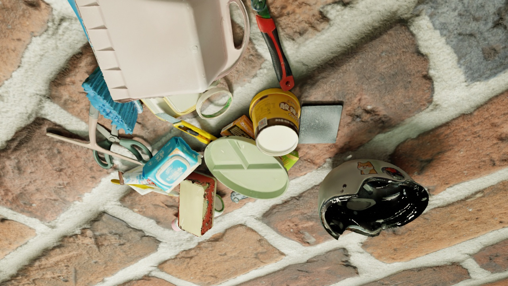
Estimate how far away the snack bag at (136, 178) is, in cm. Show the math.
Endpoints: (119, 183), (154, 183)
True size ≈ 9.3 cm
Size in the image = 154 − 119 = 35 px
Focal length ≈ 360 px
Distance = focal length × true size / size in the image = 360 × 9.3 / 35 = 95.7 cm
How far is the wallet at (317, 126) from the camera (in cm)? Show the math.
Endpoints: (299, 123), (339, 123)
True size ≈ 9.6 cm
Size in the image = 339 − 299 = 40 px
Distance = focal length × true size / size in the image = 360 × 9.6 / 40 = 86.4 cm
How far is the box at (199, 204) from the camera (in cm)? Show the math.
Endpoints: (199, 172), (195, 235)
True size ≈ 17.2 cm
Size in the image = √((199 − 195)² + (235 − 172)²) = 63 px
Distance = focal length × true size / size in the image = 360 × 17.2 / 63 = 98.3 cm
